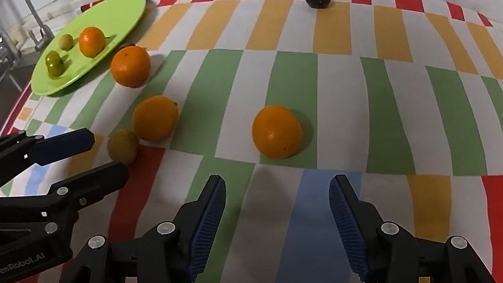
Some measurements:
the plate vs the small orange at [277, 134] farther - The plate.
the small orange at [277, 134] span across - 31 mm.
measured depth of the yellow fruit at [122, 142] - 154 mm.
